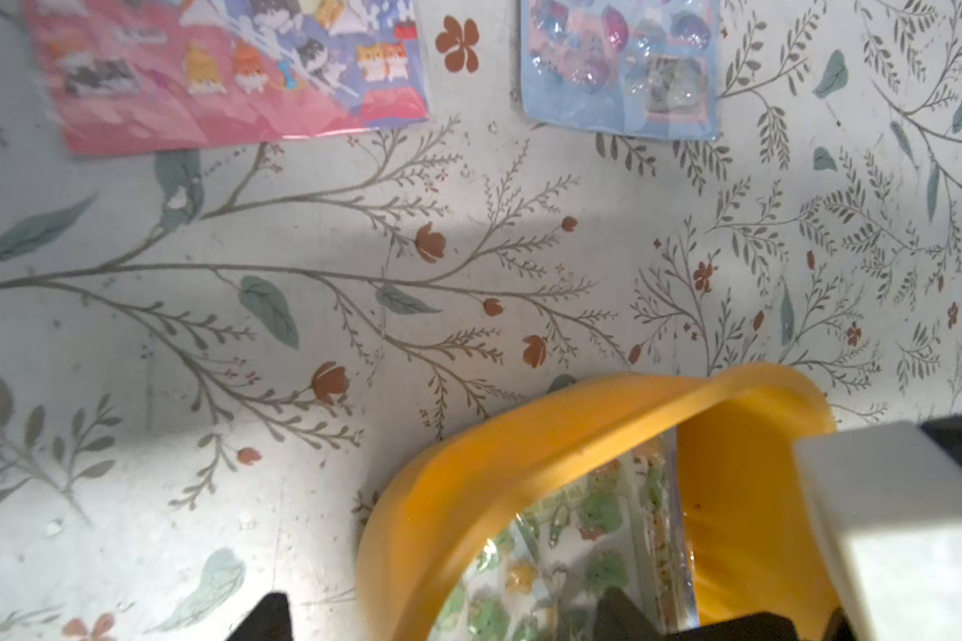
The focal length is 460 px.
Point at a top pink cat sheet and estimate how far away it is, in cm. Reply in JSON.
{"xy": [200, 42], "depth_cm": 11.8}
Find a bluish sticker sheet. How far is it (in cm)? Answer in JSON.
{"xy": [621, 2], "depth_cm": 17.4}
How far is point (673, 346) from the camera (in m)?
0.206
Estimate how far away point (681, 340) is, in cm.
20.7
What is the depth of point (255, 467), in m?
0.136
